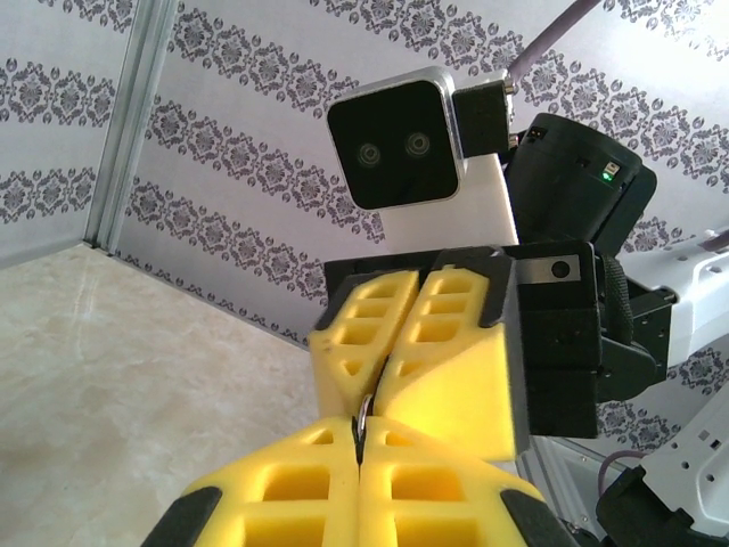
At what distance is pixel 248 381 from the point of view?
21.33 inches

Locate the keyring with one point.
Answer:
(360, 415)

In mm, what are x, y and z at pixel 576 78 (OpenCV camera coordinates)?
(292, -264, 589)

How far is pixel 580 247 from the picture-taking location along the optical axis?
0.506 ft

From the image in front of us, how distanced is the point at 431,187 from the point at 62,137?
62.3 centimetres

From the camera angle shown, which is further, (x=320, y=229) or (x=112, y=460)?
(x=320, y=229)

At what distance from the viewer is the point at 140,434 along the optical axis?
16.03 inches

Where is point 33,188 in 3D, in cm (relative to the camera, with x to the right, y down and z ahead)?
(-42.8, -11.7, 58.6)

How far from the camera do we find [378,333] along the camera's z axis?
119 mm

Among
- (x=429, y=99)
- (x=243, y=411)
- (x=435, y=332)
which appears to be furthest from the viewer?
(x=243, y=411)

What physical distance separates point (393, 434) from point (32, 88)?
637mm

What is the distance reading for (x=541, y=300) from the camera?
0.524ft

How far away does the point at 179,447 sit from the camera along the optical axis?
16.24 inches

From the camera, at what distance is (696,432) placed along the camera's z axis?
391mm

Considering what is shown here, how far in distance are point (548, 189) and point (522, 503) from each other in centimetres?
18.1

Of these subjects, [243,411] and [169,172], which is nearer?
[243,411]

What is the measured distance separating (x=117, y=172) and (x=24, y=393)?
41.5 centimetres

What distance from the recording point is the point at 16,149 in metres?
0.54
